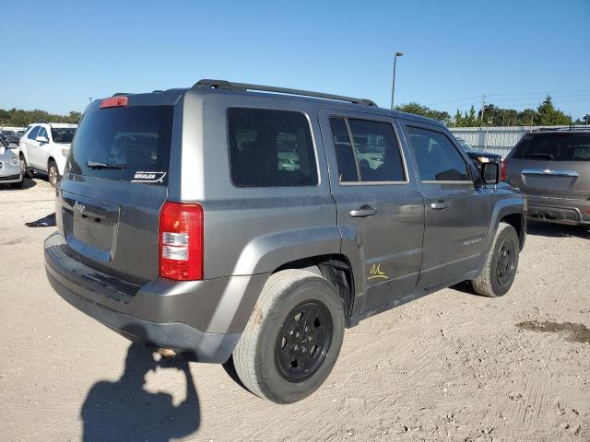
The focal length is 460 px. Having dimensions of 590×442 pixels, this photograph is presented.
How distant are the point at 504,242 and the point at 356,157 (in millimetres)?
2551

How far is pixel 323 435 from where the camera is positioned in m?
2.67

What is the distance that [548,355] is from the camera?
12.1 ft

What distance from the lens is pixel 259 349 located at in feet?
8.86

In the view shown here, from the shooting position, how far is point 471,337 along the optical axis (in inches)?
159

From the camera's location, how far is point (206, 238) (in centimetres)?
239

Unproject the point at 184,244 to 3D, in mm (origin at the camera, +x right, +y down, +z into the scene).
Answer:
(-565, 121, 2383)

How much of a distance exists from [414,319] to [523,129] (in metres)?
26.8

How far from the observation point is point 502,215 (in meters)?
4.80

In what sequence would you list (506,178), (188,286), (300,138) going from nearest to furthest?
1. (188,286)
2. (300,138)
3. (506,178)

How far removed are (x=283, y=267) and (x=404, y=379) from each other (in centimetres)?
125

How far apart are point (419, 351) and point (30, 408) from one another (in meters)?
2.76

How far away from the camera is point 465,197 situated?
13.8ft

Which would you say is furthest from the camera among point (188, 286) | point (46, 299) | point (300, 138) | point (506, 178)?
point (506, 178)

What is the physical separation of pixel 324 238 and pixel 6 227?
666 cm

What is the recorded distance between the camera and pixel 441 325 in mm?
4270

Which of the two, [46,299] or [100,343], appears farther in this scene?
[46,299]

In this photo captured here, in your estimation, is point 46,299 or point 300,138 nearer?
point 300,138

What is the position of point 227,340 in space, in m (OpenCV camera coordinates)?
(-0.37, 0.66, 2.56)

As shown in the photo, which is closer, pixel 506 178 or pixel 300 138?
pixel 300 138

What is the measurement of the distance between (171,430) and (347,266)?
1.47m

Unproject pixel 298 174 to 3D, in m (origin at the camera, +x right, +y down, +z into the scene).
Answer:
(0.02, -0.29, 2.92)

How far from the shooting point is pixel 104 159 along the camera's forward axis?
2.99 metres
